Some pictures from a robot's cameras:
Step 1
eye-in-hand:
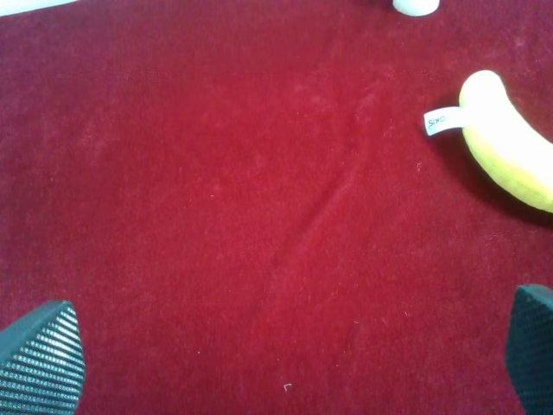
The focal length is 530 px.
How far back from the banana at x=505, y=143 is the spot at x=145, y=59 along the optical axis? 11.2 centimetres.
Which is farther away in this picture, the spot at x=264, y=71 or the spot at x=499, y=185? The spot at x=264, y=71.
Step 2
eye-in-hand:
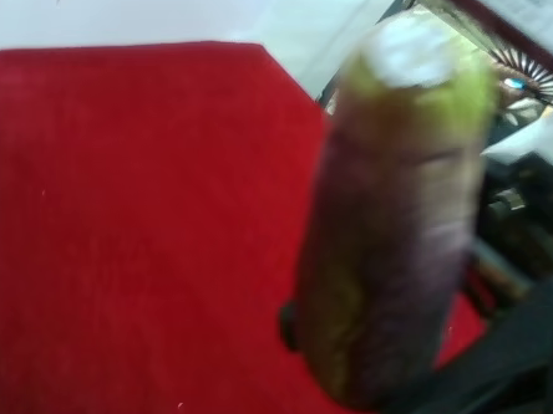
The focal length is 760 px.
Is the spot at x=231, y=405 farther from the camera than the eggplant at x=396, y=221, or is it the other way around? The spot at x=231, y=405.
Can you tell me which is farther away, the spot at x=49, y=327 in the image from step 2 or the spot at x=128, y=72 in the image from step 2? The spot at x=128, y=72 in the image from step 2.
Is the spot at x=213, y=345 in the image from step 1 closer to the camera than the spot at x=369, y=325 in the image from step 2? No.
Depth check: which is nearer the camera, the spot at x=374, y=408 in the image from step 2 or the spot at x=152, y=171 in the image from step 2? The spot at x=374, y=408 in the image from step 2.
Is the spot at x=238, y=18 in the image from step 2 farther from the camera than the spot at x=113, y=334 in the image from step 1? Yes.
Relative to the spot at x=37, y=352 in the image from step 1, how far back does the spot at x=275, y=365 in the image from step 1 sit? 26.2 centimetres.
